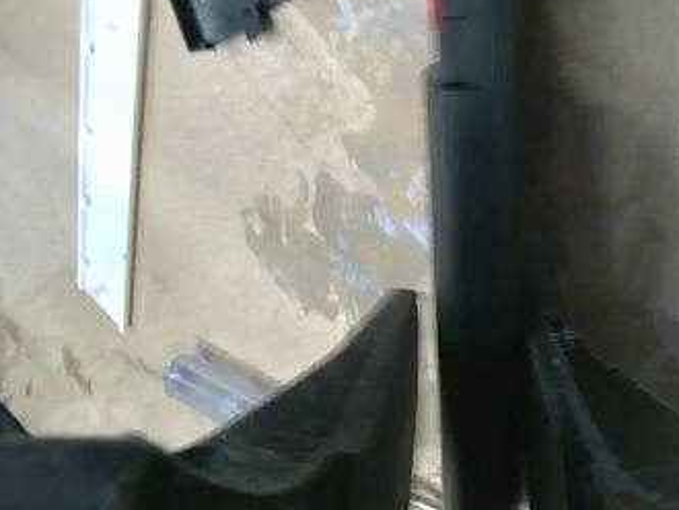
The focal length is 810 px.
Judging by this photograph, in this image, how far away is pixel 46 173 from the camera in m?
0.300

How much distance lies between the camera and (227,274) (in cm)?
22.8

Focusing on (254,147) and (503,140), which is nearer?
(503,140)

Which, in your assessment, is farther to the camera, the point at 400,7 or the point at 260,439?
the point at 400,7

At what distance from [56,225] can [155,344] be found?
6.5 centimetres

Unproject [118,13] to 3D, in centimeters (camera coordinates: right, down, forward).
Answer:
(-5.9, -6.6, 22.7)

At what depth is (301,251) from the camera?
0.200 m

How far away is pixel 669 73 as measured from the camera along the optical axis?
0.376 ft

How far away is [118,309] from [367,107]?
0.146 metres

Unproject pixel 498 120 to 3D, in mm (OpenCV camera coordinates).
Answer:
(21, -18, 105)

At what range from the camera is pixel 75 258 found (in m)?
0.303

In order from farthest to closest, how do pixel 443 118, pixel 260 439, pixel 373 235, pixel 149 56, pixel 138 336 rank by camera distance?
pixel 138 336 > pixel 149 56 > pixel 373 235 > pixel 443 118 > pixel 260 439

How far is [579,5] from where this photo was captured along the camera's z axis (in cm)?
12.3

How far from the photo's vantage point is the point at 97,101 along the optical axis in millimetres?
251

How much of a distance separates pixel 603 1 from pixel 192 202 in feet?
0.458

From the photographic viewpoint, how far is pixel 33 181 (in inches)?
12.21

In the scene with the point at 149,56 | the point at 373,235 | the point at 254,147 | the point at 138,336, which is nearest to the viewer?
the point at 373,235

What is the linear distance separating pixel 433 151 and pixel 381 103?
57 mm

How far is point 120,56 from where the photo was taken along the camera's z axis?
0.233m

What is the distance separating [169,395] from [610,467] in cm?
20.1

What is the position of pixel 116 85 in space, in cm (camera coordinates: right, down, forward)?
(-6.2, -4.8, 23.9)

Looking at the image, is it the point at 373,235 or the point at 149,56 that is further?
the point at 149,56
